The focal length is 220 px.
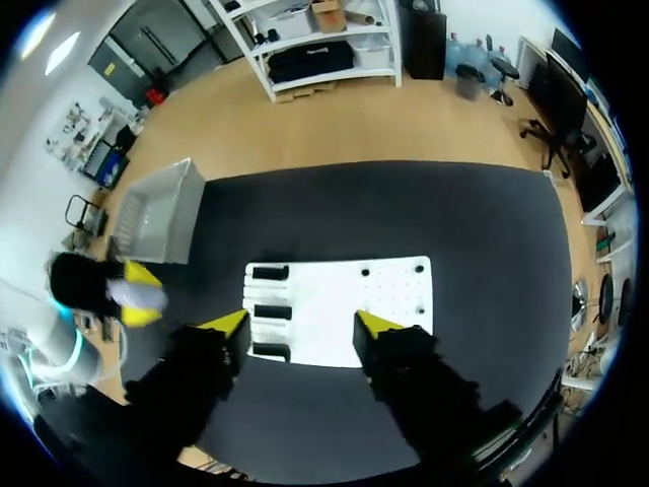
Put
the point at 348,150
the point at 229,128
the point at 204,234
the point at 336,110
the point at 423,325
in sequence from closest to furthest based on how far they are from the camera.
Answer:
the point at 423,325 → the point at 204,234 → the point at 348,150 → the point at 336,110 → the point at 229,128

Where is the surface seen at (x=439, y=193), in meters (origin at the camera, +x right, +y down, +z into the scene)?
(0.218, -0.074, 0.311)

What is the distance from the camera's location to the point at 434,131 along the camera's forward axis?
116.1 cm

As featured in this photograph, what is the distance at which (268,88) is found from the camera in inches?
61.97

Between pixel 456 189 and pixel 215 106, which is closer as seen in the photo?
pixel 456 189

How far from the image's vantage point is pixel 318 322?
298 mm

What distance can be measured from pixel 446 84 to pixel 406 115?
2.344ft

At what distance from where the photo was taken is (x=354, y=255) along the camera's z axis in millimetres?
322

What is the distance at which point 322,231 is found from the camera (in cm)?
34.9

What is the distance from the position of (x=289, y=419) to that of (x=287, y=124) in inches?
68.73

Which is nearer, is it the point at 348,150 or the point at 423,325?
the point at 423,325

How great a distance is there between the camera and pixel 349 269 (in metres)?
0.31

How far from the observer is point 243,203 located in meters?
0.42

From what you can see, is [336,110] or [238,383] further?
[336,110]

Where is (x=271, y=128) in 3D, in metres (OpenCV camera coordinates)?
(-0.316, -0.878, 1.564)

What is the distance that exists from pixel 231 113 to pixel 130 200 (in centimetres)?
178.6

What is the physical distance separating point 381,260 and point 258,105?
203.9cm

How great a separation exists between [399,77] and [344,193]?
1.71 m

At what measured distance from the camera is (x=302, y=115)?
1520mm

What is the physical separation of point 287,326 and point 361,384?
145mm

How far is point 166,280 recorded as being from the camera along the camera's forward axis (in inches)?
16.46

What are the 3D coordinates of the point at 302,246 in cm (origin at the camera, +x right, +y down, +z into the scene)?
(-1.2, 1.5, 35.1)

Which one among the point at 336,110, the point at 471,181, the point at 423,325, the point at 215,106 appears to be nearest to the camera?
the point at 423,325
